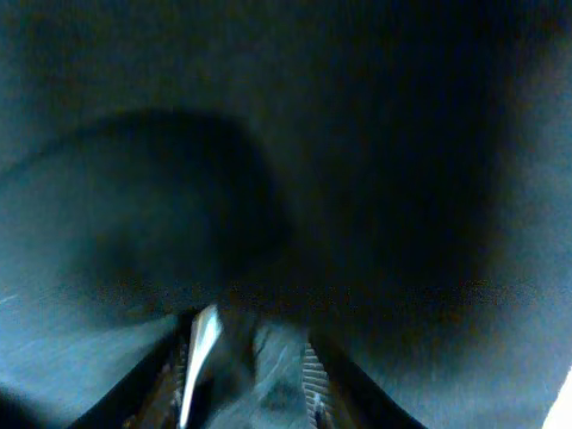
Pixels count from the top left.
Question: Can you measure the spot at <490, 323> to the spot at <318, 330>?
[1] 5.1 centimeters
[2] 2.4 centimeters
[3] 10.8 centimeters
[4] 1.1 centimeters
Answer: [1] 5.1 centimeters

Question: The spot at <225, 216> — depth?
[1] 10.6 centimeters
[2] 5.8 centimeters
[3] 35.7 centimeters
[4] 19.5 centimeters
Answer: [1] 10.6 centimeters

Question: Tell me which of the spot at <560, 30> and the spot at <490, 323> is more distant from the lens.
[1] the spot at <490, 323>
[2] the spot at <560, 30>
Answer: [1] the spot at <490, 323>

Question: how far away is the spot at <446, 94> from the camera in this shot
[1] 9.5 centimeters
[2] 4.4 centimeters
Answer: [1] 9.5 centimeters

